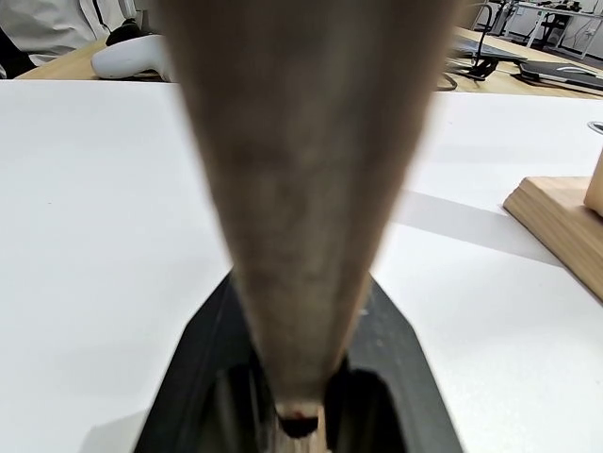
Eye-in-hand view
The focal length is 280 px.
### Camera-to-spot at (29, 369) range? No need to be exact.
4 in

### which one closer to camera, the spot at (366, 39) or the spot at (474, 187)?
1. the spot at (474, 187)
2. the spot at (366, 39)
2.

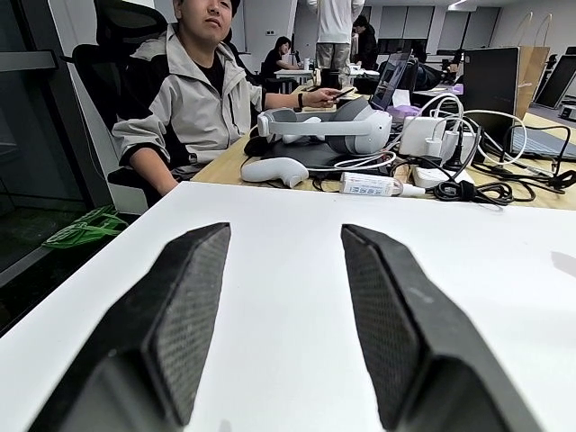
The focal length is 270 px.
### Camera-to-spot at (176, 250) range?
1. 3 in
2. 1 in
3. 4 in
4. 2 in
1.

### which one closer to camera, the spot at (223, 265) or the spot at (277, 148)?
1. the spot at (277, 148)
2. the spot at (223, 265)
2.

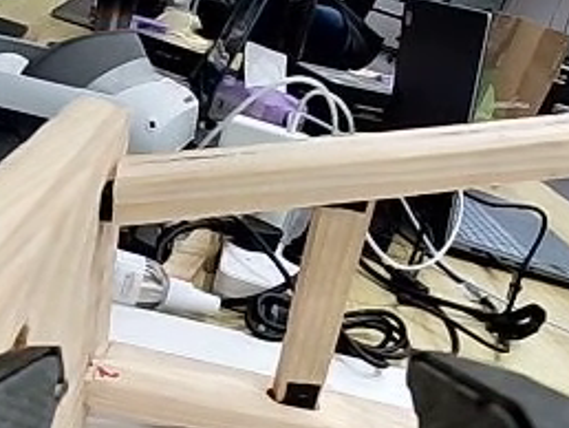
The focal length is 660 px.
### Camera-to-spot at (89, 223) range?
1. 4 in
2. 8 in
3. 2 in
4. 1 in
2.

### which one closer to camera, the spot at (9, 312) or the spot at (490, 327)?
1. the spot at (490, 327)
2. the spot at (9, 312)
2.

